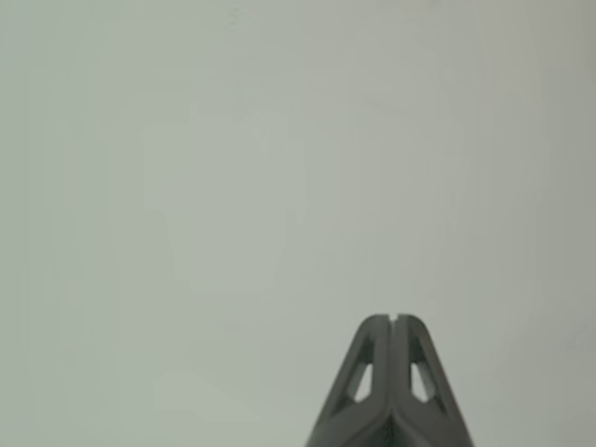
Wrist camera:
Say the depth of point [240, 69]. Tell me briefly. 20.9 in.
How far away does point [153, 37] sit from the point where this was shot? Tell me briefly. Roughly 20.9 in.
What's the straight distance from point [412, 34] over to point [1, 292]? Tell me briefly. About 20.3 in.
